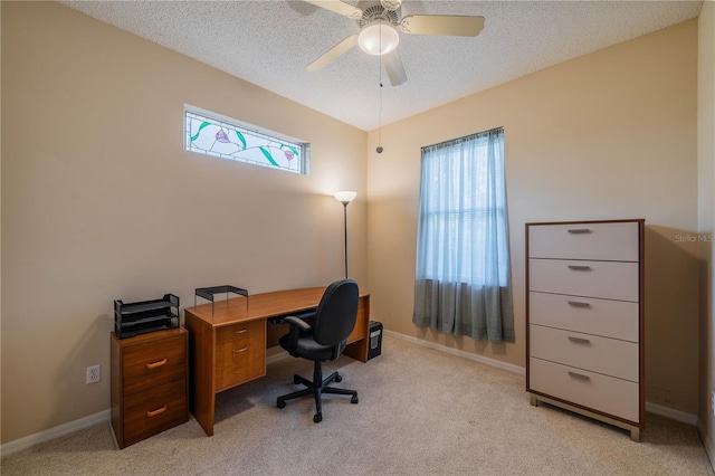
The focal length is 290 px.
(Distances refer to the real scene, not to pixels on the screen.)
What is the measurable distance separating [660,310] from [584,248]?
29.4 inches

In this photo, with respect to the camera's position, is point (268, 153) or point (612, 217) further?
point (268, 153)

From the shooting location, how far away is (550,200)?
2607mm

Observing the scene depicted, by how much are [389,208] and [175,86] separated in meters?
2.52

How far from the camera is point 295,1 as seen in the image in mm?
1845

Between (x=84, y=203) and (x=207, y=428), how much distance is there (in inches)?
67.2

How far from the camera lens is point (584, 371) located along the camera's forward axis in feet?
6.63

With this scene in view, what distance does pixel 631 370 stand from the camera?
1.85 metres

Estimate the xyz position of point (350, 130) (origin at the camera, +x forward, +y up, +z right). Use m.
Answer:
(3.86, 1.42, -0.10)

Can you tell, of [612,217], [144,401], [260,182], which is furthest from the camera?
[260,182]

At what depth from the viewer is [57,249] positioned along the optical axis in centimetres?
188

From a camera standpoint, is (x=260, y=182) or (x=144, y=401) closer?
(x=144, y=401)

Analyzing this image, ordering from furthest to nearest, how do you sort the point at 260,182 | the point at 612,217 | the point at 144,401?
the point at 260,182 → the point at 612,217 → the point at 144,401

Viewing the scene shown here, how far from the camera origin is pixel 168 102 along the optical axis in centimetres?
235

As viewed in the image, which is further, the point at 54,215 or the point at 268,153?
the point at 268,153

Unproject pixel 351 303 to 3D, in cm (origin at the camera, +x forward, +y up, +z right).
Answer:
(218, -49, -5)

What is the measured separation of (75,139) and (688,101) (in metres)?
4.17

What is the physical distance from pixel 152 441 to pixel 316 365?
110cm

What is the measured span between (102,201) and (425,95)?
2969mm

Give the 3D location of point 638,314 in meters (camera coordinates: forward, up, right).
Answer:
(1.84, -0.48, 1.76)

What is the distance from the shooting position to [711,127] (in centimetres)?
172

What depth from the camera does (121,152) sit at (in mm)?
2117

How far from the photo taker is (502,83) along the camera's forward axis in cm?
288
